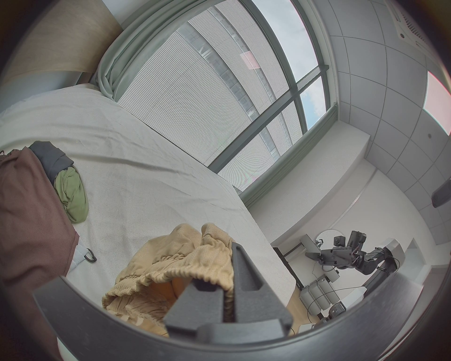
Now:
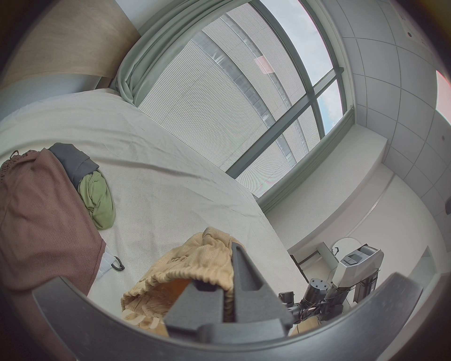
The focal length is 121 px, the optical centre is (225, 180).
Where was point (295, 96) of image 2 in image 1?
[280, 92]
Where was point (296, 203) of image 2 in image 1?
[278, 197]
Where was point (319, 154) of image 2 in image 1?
[301, 149]
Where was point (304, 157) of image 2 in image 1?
[286, 151]
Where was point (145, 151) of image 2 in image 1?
[121, 146]
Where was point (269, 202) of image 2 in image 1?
[252, 196]
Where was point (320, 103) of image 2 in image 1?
[304, 99]
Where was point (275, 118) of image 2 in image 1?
[259, 114]
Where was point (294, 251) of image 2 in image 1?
[277, 244]
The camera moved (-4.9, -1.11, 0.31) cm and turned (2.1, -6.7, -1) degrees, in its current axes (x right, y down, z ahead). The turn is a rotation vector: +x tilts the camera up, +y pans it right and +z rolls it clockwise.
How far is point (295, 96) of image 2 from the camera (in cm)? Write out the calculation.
Same point in image 1: (280, 92)
Lens distortion: too large to triangulate
Estimated depth ≈ 125.0 cm
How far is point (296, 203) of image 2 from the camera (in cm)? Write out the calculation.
Same point in image 1: (278, 197)
Lens distortion: too large to triangulate
Estimated depth ≈ 186.0 cm
